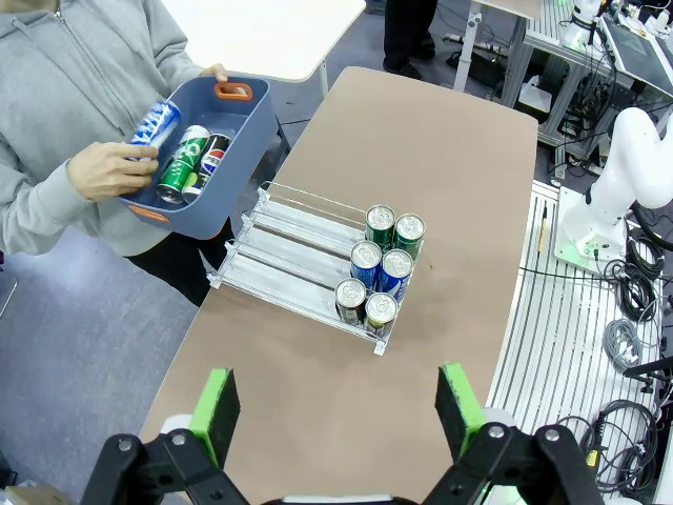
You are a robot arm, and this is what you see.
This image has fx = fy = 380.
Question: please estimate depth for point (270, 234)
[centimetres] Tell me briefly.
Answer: Point (270, 234) is at a depth of 81 centimetres.

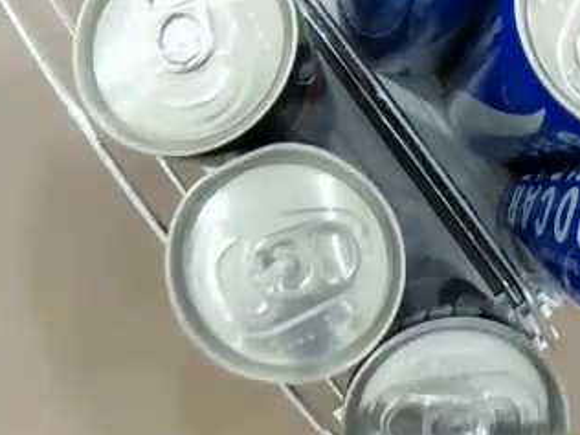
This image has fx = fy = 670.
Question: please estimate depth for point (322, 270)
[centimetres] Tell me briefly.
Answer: Point (322, 270) is at a depth of 14 centimetres.

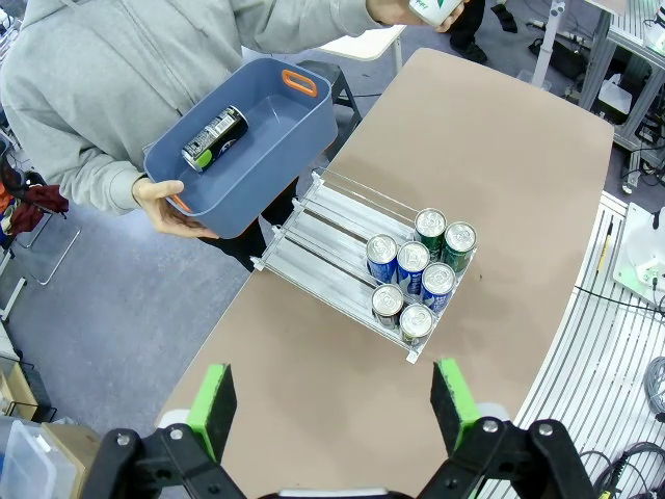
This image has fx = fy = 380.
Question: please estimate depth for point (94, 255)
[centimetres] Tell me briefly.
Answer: Point (94, 255) is at a depth of 200 centimetres.

